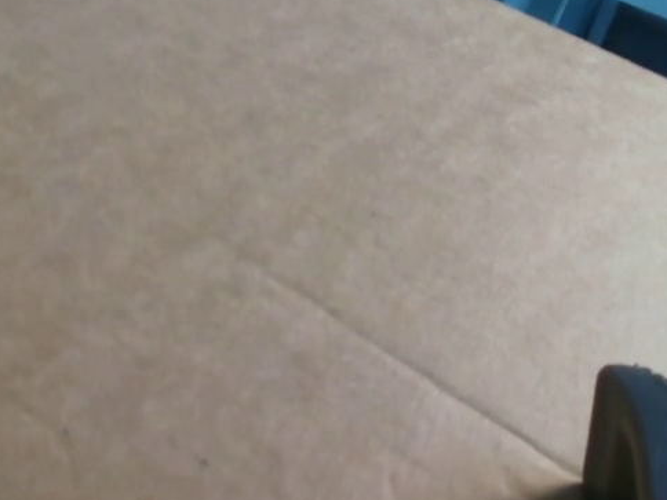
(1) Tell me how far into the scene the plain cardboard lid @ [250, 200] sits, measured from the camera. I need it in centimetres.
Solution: The camera is 17.3 cm from the plain cardboard lid @ [250, 200].
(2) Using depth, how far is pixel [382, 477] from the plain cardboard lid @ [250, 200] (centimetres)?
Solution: Around 6.7 cm, point to point.
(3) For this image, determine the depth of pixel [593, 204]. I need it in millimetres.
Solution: It's 195 mm away.
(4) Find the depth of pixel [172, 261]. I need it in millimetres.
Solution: 156 mm from the camera.
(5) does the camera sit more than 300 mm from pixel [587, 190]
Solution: No.
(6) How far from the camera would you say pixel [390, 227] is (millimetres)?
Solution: I'd estimate 175 mm.
